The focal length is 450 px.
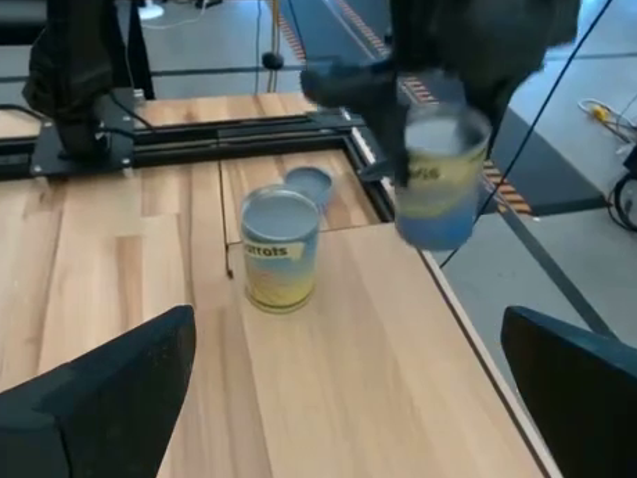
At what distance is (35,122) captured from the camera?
681 mm

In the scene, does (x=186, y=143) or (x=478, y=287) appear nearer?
(x=186, y=143)

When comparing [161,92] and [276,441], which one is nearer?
[276,441]

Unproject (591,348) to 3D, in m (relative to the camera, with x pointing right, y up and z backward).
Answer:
(0.049, -0.020, -0.081)

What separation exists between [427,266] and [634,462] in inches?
16.49

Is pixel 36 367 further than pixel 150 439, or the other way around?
pixel 36 367

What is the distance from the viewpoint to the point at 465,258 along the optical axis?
1.773m

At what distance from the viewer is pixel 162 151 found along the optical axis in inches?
24.94

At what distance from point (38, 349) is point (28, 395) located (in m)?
0.429

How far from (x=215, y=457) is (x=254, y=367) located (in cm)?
7.8

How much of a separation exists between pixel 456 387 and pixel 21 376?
38.5 cm

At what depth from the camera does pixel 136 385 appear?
0.076 meters

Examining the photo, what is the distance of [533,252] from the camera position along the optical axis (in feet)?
5.983

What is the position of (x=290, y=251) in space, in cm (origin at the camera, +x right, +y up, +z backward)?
(-2.3, -1.0, -36.3)

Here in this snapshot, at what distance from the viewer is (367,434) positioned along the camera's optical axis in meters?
0.348

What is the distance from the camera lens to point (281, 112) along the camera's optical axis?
752 millimetres

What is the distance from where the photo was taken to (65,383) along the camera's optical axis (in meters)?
0.067
